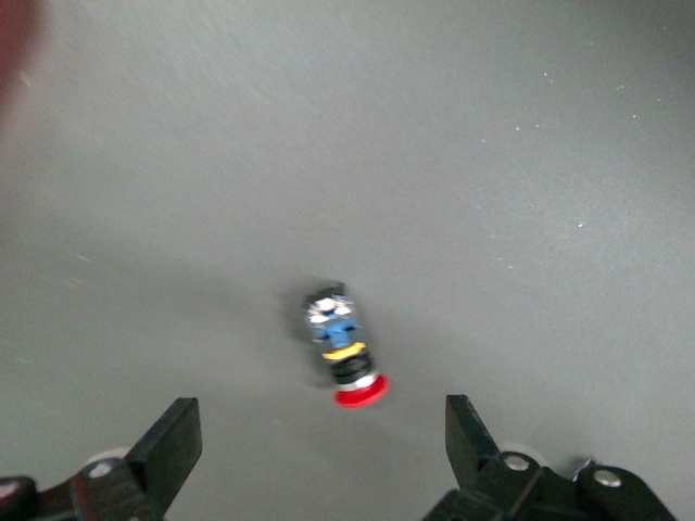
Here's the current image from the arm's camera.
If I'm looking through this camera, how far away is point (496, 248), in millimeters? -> 300 mm or so.
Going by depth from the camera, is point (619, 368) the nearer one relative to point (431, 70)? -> no
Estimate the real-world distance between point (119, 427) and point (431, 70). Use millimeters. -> Close to 336 mm.
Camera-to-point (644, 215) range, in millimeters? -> I'd estimate 301 mm.
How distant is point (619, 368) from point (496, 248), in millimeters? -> Approximately 141 mm.
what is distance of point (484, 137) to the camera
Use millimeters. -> Somewhere near 285 mm.
